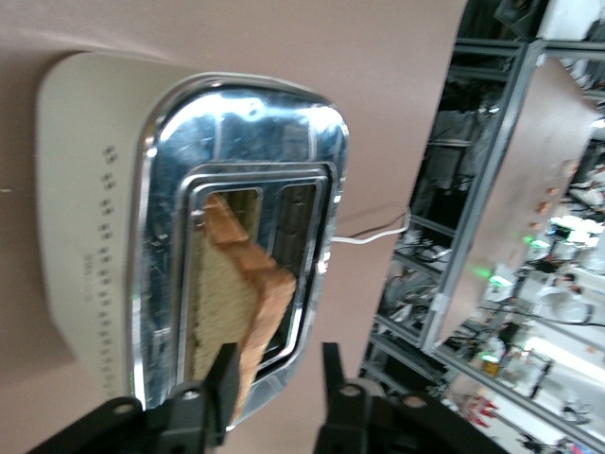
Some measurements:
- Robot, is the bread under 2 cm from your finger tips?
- no
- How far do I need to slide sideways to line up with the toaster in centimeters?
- left by 5.6 cm
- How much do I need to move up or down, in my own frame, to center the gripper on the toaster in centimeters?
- up by 9.8 cm
